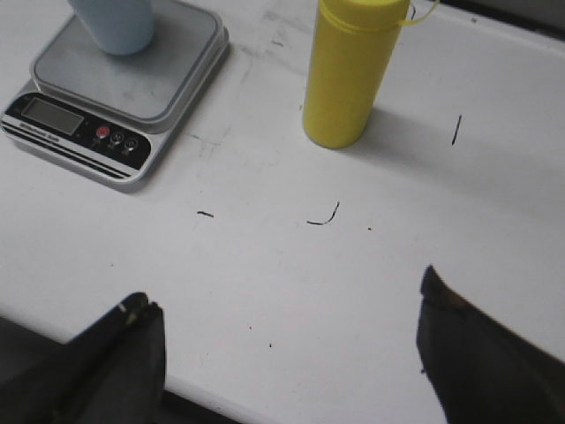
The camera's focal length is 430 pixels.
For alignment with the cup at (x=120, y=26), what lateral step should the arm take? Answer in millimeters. 140 to the left
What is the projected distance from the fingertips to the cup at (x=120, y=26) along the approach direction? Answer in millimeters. 299
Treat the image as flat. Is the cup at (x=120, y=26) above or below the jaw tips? above
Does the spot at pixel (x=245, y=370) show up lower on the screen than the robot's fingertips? yes
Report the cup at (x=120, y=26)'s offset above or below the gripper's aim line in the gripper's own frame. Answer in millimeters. 80 up
